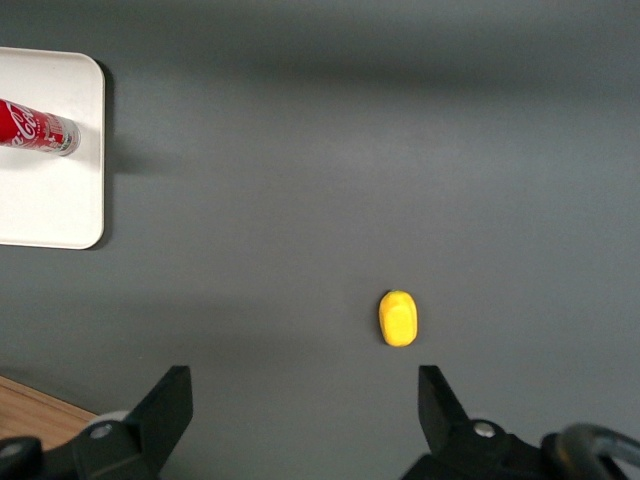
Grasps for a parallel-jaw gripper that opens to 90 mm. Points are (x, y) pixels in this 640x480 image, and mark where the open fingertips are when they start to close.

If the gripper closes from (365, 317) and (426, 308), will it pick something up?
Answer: Yes

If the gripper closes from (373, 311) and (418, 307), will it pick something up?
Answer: Yes

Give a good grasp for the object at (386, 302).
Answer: [[372, 316], [420, 314]]

